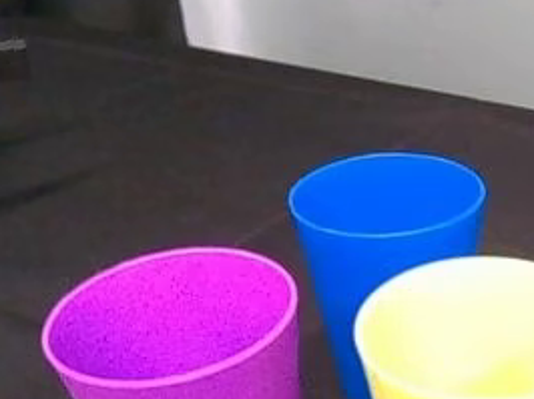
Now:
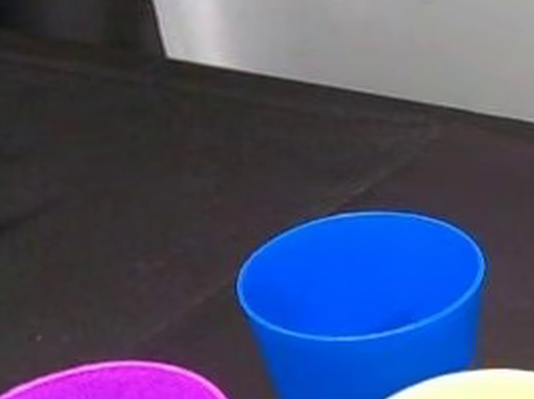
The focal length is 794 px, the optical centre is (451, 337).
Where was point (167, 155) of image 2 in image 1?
[202, 129]
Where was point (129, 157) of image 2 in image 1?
[167, 130]
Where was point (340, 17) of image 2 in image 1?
[355, 16]
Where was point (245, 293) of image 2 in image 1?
[295, 206]
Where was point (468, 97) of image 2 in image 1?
[473, 93]
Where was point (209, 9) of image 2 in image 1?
[231, 6]
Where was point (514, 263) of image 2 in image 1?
[511, 221]
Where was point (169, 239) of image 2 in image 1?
[207, 197]
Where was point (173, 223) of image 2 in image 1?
[210, 184]
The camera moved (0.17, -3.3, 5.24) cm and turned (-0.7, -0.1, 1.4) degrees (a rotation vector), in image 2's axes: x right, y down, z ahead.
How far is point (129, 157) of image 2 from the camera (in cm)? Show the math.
Match in image 1: (167, 130)
Lens distortion: small
With the camera's turn undone = (167, 130) rotated by (0.7, 0.1, -1.4) degrees = (163, 127)
Disparity in x = 163 - 129 = 34 px
Pixels from centre = 163 - 451 = -288 px
Depth = (focal length · move right - pixels from centre · move ahead) / disparity = (794 · 0.17 - (-288) · 5.24) / 34 = (134.98 - (-1509.12)) / 34 = 1644.1 / 34 = 48.4 cm
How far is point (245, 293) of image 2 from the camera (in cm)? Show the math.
Match in image 1: (295, 206)
Lens distortion: small
With the camera's turn undone = (295, 206) rotated by (0.7, 0.1, -1.4) degrees = (293, 200)
Disparity in y = 200 - 293 = -93 px
Pixels from centre = 200 - 337 = -137 px
Depth = (focal length · move down - pixels from centre · move ahead) / disparity = (794 · (-3.3) - (-137) · 5.24) / (-93) = (-2620.2 - (-717.88)) / (-93) = -1902.32 / (-93) = 20.5 cm
